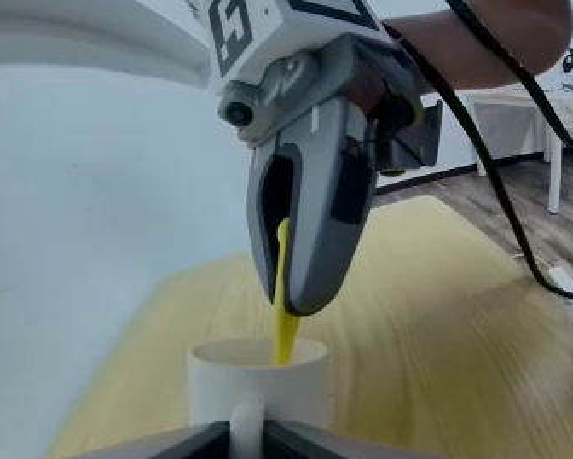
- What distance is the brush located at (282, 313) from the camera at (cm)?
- It's roughly 12.8 cm from the lens.
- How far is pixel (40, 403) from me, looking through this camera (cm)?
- It's roughly 19.5 cm from the lens.
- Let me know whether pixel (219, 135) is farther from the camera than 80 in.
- no
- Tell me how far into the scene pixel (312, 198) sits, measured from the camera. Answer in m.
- I'd estimate 0.124 m.
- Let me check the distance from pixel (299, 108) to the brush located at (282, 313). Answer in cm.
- I'd say 11.0 cm.
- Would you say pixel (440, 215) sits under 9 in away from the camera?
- no
